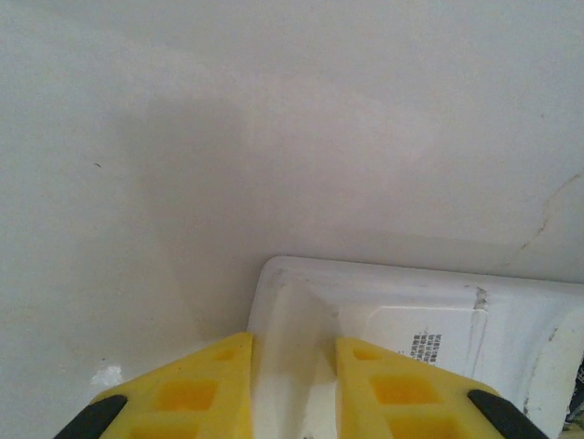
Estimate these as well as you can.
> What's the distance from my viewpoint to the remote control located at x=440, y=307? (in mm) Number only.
100
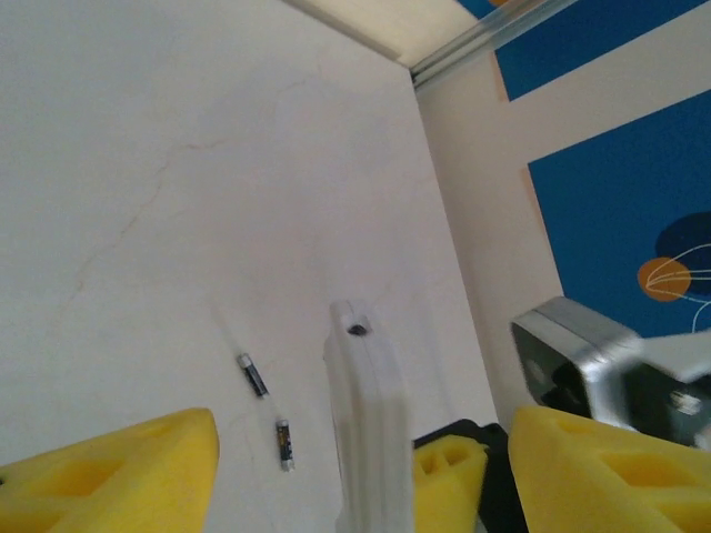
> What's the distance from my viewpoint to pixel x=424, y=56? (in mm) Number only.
788
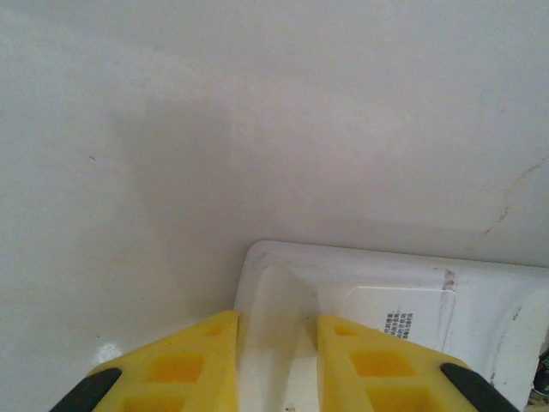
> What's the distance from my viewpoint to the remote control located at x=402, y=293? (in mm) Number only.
99
